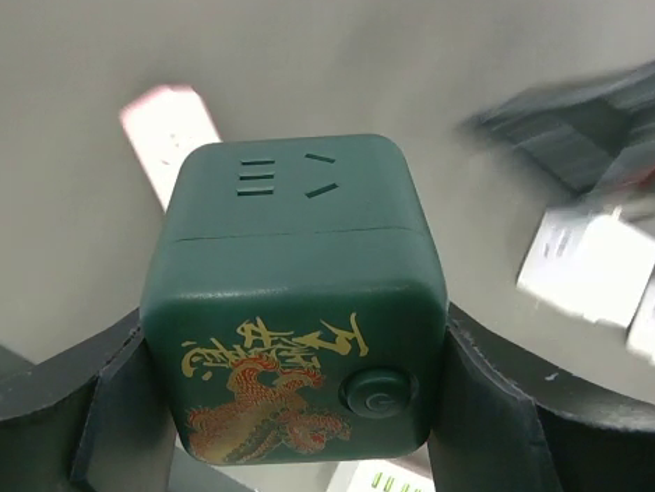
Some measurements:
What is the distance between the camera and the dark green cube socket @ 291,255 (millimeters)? The dark green cube socket @ 291,255 sits about 103 mm away.
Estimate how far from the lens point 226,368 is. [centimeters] Estimated at 10.4 cm.
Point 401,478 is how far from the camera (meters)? Around 0.371 m.
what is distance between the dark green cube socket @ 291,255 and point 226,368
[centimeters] Roughly 2.5 cm in a straight line.
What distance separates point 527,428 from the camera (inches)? 2.9 in or so.
